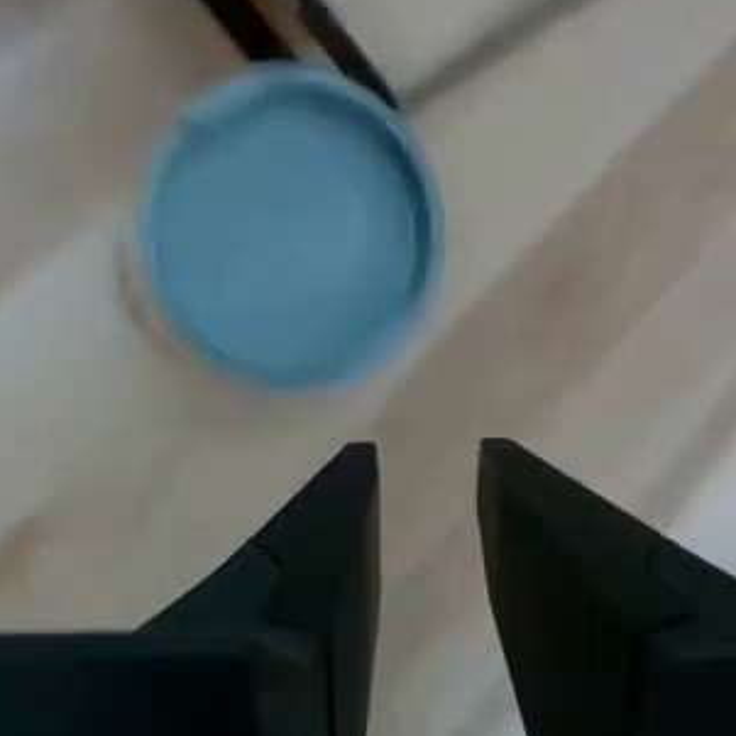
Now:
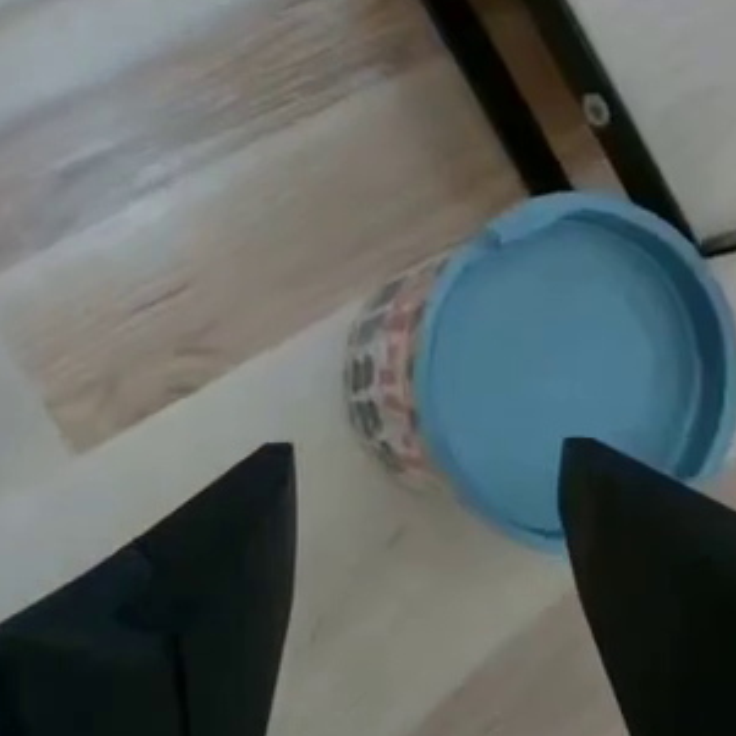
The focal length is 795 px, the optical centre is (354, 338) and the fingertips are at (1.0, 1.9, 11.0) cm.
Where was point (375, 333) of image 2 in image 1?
[124, 234]
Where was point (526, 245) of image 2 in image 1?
[235, 126]
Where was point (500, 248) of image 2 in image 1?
[208, 133]
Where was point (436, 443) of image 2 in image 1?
[176, 320]
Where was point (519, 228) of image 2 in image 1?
[220, 111]
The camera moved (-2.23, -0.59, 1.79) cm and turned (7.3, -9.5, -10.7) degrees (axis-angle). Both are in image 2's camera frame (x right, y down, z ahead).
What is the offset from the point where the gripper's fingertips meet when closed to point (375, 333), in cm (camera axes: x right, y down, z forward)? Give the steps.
In image 1: (124, 234)
Lens distortion: small
With the camera's turn undone = (124, 234) rotated by (-7.3, 9.5, 10.7) degrees = (275, 310)
Disparity in x = 275 − 375 = -100 px
Pixels from centre = 275 − 354 = -79 px
Depth = (focal length × move right − pixels from centre × move ahead) ÷ disparity = (795 × (-2.23) − (-79) × 1.79) ÷ (-100) = (-1772.85 − (-141.41)) ÷ (-100) = -1631.44 ÷ (-100) = 16.3 cm
Right of the camera = (x − centre x) × depth ÷ focal length = (375 − 354) × 16.3 ÷ 795 = 0.4 cm
Down from the camera = (y − centre y) × depth ÷ focal length = (333 − 338) × 16.3 ÷ 795 = -0.1 cm
Offset = (right, down, depth) − fingertips = (0.4, -0.1, 16.3) − (1.0, 1.9, 11.0) = (-0.6, -2.0, 5.3) cm
If I closed now, would that point be between the fingertips? no
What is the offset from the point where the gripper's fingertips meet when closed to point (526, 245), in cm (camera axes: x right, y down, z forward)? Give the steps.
In image 1: (235, 126)
Lens distortion: small
With the camera's turn undone = (235, 126) rotated by (-7.3, 9.5, 10.7) degrees = (399, 227)
Disparity in x = 399 − 526 = -127 px
Pixels from centre = 399 − 354 = 45 px
Depth = (focal length × move right − pixels from centre × move ahead) ÷ disparity = (795 × (-2.23) − 45 × 1.79) ÷ (-127) = (-1772.85 − 80.55) ÷ (-127) = -1853.4 ÷ (-127) = 14.6 cm
Right of the camera = (x − centre x) × depth ÷ focal length = (526 − 354) × 14.6 ÷ 795 = 3.2 cm
Down from the camera = (y − centre y) × depth ÷ focal length = (245 − 338) × 14.6 ÷ 795 = -1.7 cm
Offset = (right, down, depth) − fingertips = (3.2, -1.7, 14.6) − (1.0, 1.9, 11.0) = (2.2, -3.6, 3.6) cm
If I closed now, would that point be between the fingertips? no
